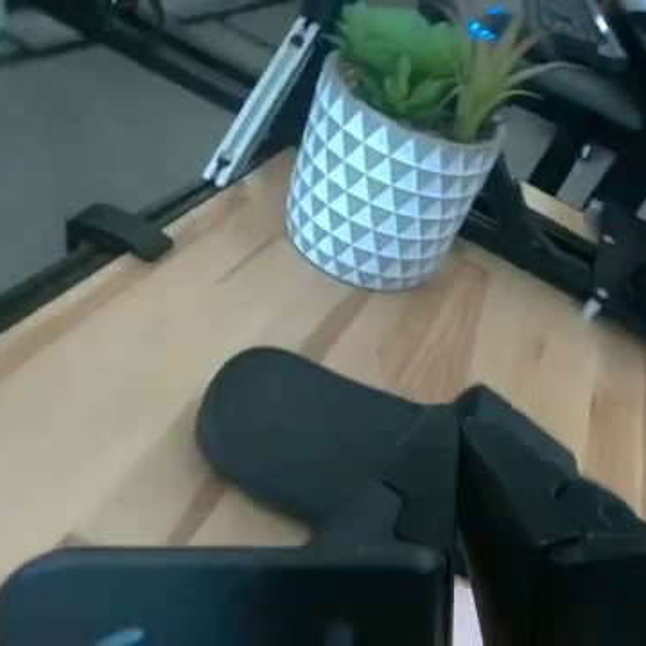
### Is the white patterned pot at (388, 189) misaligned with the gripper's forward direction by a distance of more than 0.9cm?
yes

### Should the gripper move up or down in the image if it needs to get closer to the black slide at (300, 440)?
down

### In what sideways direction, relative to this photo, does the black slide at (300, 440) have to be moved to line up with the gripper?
right

